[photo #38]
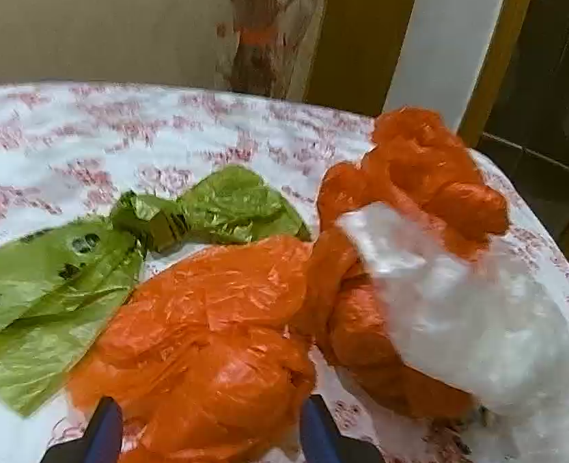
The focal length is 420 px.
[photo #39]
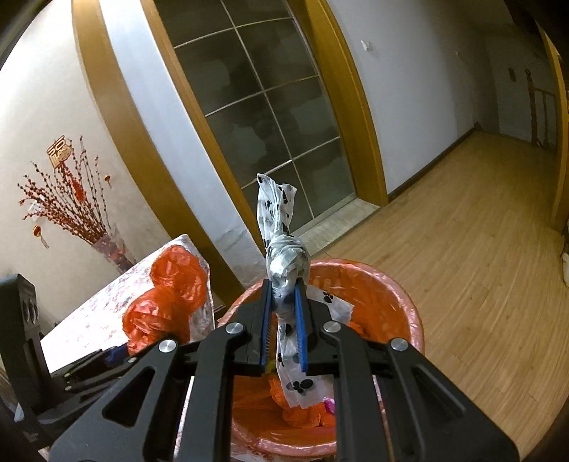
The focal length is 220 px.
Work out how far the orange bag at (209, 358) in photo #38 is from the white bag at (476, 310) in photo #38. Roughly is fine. about 0.09 m
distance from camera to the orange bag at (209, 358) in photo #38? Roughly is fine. about 0.13 m
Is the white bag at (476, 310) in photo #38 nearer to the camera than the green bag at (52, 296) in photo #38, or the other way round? the white bag
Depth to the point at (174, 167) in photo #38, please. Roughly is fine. about 0.27 m
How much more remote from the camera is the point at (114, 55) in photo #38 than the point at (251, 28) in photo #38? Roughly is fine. about 0.28 m
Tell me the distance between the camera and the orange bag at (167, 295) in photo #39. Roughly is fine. about 0.17 m
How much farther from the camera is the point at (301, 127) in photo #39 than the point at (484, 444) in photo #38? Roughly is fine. 1.24 m
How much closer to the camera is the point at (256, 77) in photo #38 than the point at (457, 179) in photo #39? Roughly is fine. 1.03 m
